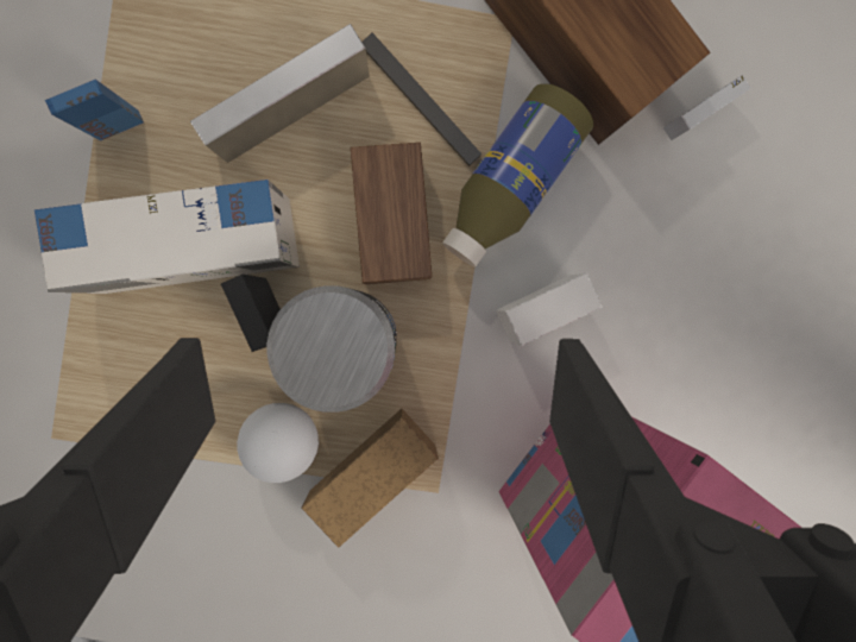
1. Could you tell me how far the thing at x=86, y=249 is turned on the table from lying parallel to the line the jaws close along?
8 degrees
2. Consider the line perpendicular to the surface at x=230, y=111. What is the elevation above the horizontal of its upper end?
90 degrees
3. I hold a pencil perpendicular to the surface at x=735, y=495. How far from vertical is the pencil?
0 degrees
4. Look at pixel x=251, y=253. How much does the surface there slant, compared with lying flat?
0 degrees
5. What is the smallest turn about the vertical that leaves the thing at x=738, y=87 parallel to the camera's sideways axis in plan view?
34 degrees
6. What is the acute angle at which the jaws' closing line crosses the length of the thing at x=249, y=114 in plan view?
32 degrees
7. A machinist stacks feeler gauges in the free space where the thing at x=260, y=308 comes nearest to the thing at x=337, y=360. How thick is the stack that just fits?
6 millimeters
